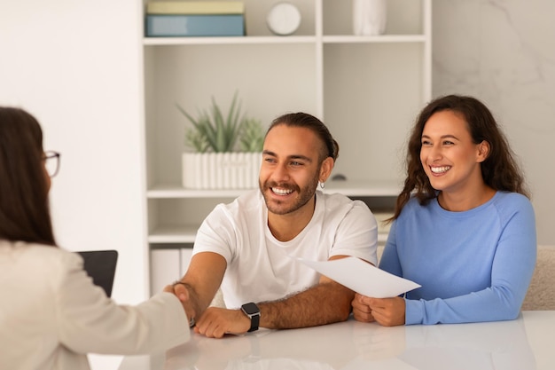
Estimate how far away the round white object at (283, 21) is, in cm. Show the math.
Opposite edges: (266, 18), (301, 18)
True size ≈ 14.5 cm
Size in pixels = 301 - 266 = 35 px
Focal length ≈ 830 px
Distance from the camera = focal length × true size / size in pixels = 830 × 14.5 / 35 = 343.9 cm
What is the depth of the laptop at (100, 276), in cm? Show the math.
Opposite edges: (108, 250), (108, 297)
True size ≈ 10.2 cm
Size in pixels = 297 - 250 = 47 px
Distance from the camera = focal length × true size / size in pixels = 830 × 10.2 / 47 = 180.1 cm
